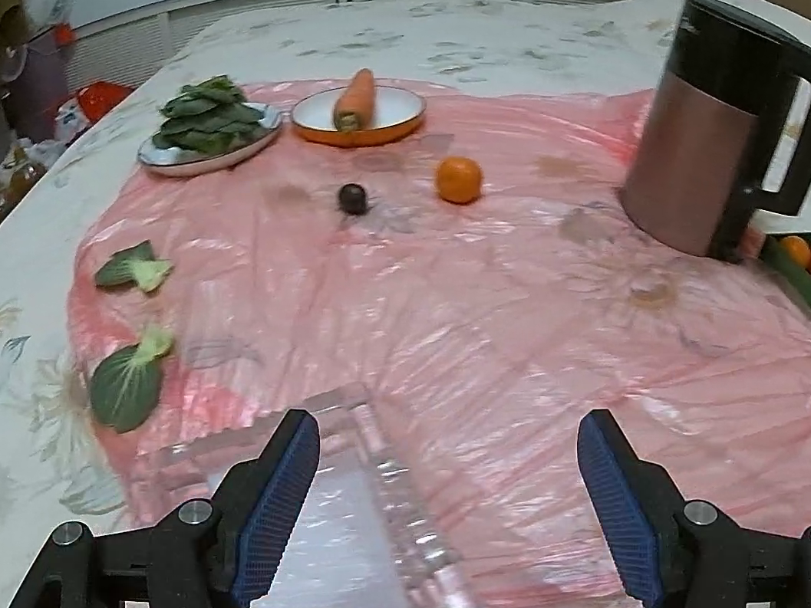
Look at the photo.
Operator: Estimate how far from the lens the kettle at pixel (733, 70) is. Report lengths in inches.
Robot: It's roughly 12.0 inches from the lens.
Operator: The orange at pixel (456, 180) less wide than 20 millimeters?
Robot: No.
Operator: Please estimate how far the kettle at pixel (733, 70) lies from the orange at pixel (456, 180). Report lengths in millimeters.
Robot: About 270 millimeters apart.
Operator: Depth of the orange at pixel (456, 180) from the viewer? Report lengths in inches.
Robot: Its depth is about 16.6 inches.
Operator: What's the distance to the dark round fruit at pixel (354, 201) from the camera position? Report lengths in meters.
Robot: Close to 0.405 meters.
